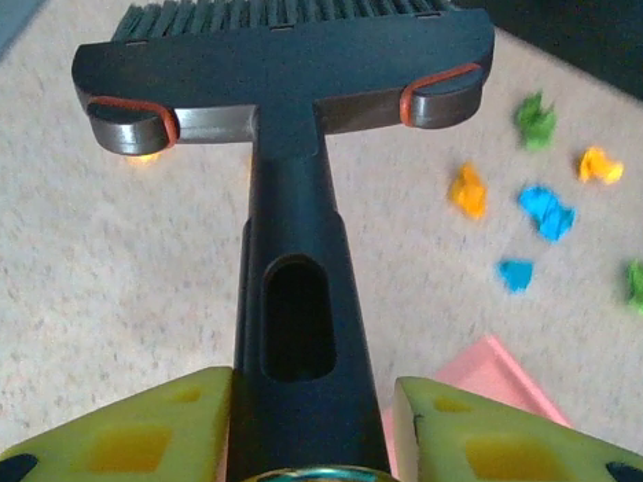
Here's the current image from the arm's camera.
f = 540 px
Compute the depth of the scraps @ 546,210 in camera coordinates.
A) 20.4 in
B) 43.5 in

A) 20.4 in

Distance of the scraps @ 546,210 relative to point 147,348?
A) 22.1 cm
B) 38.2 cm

B) 38.2 cm

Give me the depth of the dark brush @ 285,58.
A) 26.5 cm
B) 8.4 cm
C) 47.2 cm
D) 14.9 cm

D) 14.9 cm

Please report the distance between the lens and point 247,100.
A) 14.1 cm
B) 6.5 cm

A) 14.1 cm

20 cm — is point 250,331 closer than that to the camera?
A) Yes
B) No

A) Yes

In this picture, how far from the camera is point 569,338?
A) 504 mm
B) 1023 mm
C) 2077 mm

A) 504 mm

